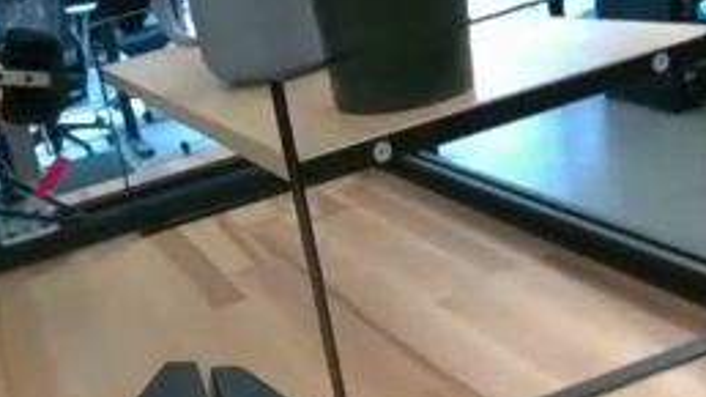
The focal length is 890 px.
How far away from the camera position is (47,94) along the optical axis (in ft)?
1.941

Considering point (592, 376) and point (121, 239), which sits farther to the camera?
point (121, 239)

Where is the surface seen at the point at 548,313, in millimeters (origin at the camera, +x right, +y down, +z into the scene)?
(102, 63, 518)

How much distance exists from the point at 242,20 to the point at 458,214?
26.1 cm

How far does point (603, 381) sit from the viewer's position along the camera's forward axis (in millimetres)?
446

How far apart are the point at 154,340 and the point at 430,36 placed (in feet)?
0.884

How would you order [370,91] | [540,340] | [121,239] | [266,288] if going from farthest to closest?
[121,239] → [266,288] → [540,340] → [370,91]

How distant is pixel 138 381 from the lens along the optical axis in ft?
1.625

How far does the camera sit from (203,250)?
26.97 inches

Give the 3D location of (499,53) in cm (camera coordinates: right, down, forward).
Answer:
(6.6, -6.9, 45.7)

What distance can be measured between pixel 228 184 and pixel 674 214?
2210 millimetres

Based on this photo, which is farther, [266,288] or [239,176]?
[239,176]

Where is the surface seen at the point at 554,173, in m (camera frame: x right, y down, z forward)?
(0.646, -0.077, 3.239)

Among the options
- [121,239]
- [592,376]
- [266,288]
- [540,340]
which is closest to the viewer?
[592,376]

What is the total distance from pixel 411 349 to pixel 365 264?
0.414 feet

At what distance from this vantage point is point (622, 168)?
3.190 metres

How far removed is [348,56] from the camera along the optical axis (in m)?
0.390

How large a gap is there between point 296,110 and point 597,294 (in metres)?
0.215

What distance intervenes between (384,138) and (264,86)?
0.468 ft

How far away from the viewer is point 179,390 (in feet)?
0.307

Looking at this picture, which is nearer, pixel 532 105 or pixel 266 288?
pixel 532 105

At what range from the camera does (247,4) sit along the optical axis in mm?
475

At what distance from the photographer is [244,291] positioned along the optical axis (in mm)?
600
